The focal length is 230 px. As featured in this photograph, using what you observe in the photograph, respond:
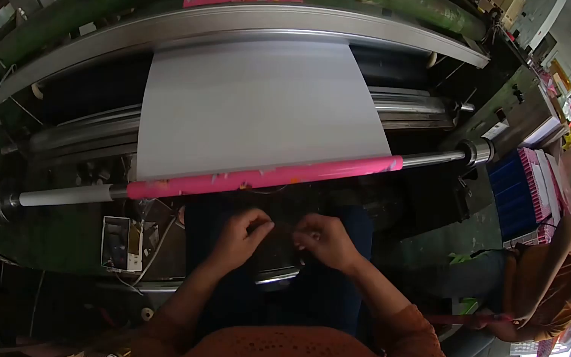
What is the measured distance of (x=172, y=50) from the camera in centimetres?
41.9

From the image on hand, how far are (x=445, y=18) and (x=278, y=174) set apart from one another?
1.593 ft

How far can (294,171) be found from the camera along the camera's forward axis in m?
0.35

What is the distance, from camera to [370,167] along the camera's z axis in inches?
14.90

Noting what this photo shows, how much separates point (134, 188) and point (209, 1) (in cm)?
77.9

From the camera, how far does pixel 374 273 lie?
1.083 ft

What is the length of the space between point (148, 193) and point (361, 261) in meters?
0.34

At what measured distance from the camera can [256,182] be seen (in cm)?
33.9

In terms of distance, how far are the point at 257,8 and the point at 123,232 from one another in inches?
35.44

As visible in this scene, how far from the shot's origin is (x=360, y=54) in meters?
0.50

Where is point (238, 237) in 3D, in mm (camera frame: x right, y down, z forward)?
(-72, 93, 348)

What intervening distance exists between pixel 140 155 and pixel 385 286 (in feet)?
1.51

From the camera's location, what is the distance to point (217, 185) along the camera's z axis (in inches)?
12.97

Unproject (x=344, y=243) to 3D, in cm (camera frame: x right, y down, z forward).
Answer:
(9.3, 10.1, 34.6)

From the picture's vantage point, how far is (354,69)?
473mm

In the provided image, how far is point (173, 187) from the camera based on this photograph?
315mm

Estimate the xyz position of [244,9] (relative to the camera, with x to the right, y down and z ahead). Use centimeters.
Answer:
(-10.2, -44.0, 48.2)

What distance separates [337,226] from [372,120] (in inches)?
8.96

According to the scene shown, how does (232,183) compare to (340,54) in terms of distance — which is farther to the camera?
(340,54)
